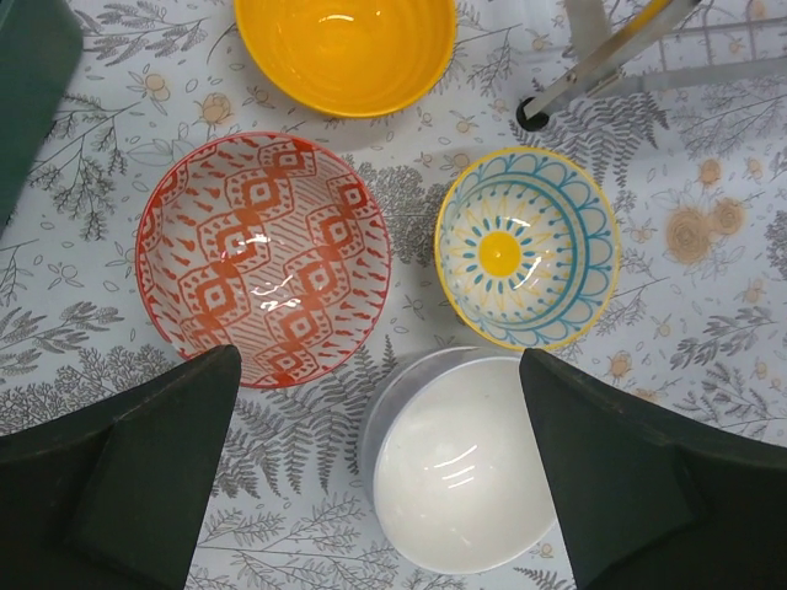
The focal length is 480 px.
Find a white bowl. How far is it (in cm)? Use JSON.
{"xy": [458, 457], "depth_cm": 29.7}
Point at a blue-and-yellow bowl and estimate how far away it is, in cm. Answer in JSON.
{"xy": [528, 248], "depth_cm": 33.4}
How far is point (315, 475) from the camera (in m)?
0.311
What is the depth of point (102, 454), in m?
0.078
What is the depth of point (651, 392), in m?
0.367
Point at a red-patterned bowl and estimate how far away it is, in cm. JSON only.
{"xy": [261, 258], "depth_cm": 26.4}
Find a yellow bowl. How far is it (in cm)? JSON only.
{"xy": [344, 49], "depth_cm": 30.6}
